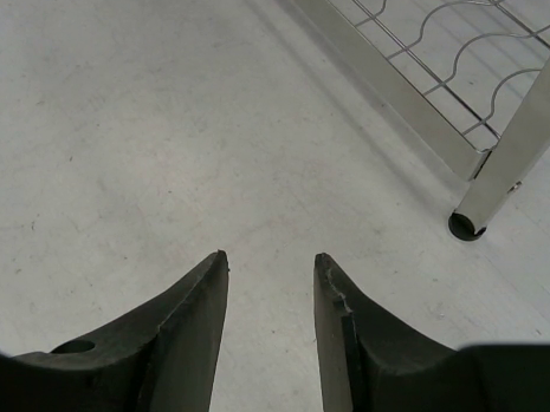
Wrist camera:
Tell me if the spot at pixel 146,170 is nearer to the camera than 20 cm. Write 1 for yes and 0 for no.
0

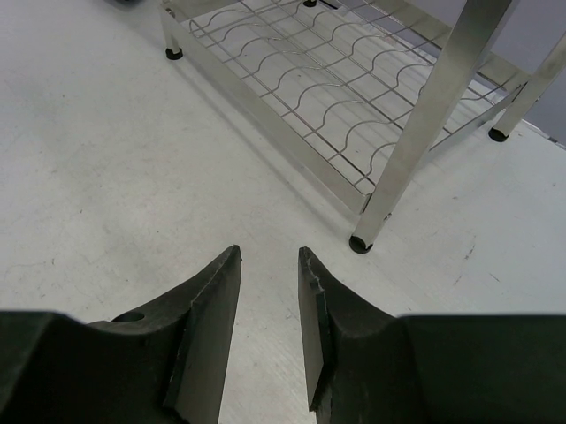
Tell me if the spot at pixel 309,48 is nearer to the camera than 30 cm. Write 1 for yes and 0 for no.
0

